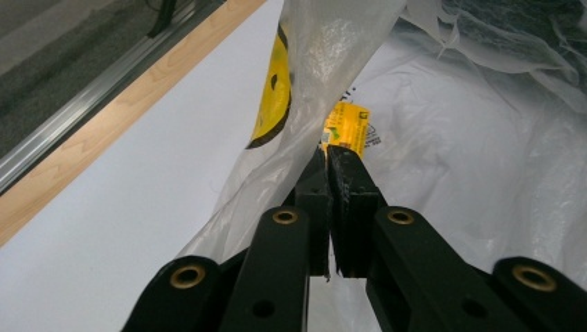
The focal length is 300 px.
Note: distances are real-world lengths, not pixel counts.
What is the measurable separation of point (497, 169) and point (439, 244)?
34.5 centimetres

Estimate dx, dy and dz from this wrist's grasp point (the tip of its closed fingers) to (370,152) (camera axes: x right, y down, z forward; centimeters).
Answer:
(7.3, -1.6, 21.5)

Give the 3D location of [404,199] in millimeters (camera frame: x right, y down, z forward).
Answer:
(117, 35, 315)

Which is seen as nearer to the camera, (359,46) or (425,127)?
(359,46)

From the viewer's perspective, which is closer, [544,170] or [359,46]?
[359,46]

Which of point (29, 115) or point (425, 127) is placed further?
point (29, 115)

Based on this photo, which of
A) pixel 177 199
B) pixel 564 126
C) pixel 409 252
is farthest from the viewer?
pixel 564 126

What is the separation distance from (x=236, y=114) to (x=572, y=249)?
0.39m

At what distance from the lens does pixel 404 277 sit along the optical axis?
5.7 centimetres

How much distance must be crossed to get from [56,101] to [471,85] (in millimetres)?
1358

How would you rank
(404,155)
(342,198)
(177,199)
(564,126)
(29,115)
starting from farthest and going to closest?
(29,115)
(564,126)
(404,155)
(177,199)
(342,198)

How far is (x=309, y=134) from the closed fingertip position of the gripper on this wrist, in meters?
0.01

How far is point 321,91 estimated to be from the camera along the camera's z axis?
119 millimetres

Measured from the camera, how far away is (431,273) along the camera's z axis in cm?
5.4

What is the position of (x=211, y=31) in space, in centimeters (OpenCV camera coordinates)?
(-11.9, -19.6, 43.3)

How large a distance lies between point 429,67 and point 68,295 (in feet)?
1.52

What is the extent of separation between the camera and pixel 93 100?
1.12m

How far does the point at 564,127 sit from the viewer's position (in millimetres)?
364

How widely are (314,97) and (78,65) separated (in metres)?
1.46

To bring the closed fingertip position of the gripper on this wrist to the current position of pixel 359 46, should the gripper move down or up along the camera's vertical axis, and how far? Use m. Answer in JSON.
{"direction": "up", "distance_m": 0.051}

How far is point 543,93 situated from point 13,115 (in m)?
1.52

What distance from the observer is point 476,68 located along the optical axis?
387 millimetres

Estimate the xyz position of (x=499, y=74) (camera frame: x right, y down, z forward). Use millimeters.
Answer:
(265, -119, 384)

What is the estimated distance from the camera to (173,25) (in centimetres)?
134.0

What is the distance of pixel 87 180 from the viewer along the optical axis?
303mm

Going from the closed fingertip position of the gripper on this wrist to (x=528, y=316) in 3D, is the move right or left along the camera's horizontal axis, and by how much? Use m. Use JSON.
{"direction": "right", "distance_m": 0.029}

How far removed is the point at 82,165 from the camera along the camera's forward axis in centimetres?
33.0
